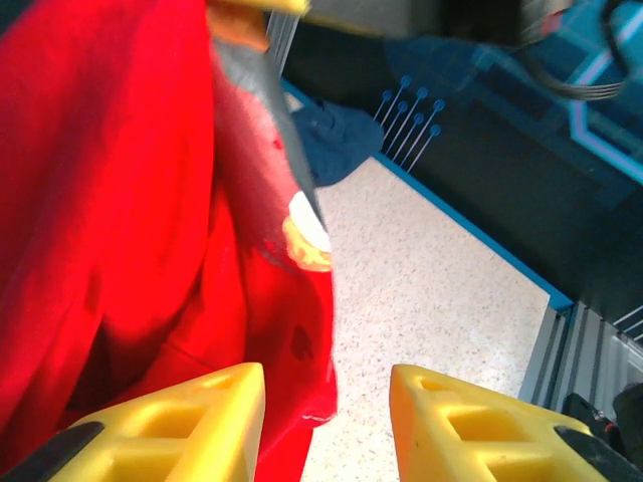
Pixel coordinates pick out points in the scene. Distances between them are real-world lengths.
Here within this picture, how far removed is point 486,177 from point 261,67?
0.619 m

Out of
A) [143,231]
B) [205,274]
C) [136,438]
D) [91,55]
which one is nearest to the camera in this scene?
[136,438]

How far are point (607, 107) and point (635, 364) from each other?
0.381 metres

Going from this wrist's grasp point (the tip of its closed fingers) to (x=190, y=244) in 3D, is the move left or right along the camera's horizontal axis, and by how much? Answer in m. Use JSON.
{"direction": "left", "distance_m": 0.043}

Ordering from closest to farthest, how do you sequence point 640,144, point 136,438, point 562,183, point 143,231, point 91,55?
point 136,438 → point 91,55 → point 143,231 → point 640,144 → point 562,183

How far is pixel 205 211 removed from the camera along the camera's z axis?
12.2cm

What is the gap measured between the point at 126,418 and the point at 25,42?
8.9 centimetres

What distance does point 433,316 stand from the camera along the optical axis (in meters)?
0.499

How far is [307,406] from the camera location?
0.169m

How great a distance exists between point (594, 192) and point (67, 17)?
2.198ft

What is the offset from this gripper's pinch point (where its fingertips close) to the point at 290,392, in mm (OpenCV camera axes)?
(-14, 31, 75)

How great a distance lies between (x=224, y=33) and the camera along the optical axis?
11.0 cm

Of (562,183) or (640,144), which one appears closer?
(640,144)

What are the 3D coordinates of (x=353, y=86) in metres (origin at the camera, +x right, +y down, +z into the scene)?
(0.060, -0.290, 0.737)

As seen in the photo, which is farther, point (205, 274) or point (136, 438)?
point (205, 274)

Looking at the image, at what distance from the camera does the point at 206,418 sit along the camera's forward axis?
0.067 meters

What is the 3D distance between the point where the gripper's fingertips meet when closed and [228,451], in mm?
34

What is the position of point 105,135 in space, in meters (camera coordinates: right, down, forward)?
(-0.050, -0.024, 0.089)

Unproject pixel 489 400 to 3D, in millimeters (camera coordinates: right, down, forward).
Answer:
(31, 29, 72)

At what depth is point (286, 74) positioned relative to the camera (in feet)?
2.671

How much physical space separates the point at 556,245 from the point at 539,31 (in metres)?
0.628

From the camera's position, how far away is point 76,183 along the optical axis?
0.090 meters

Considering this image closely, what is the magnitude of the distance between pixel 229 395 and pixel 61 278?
0.054 meters

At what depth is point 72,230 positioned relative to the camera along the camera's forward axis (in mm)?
92

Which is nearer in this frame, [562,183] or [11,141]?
[11,141]

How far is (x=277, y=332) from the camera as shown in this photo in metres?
0.160

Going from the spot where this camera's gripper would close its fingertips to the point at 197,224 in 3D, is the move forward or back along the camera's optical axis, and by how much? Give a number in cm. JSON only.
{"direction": "forward", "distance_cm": 3.0}
